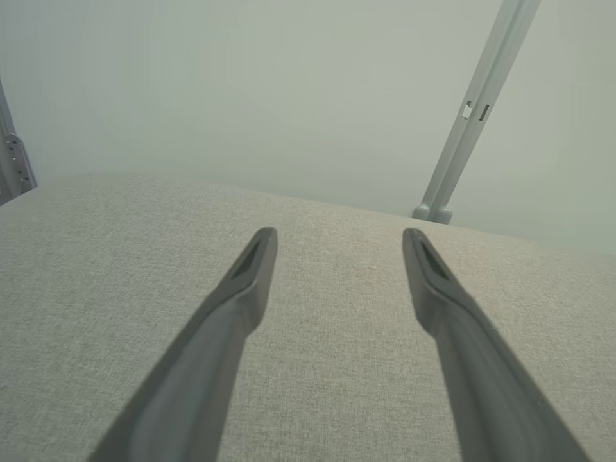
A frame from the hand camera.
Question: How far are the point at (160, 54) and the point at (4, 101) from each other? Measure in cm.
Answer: 36.1

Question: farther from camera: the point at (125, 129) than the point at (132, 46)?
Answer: yes

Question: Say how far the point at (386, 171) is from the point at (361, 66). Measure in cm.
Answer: 21.8

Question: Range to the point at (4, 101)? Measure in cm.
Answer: 63.2

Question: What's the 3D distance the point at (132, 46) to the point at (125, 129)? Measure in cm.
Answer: 16.4

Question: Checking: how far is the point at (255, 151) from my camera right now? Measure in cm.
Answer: 65.7

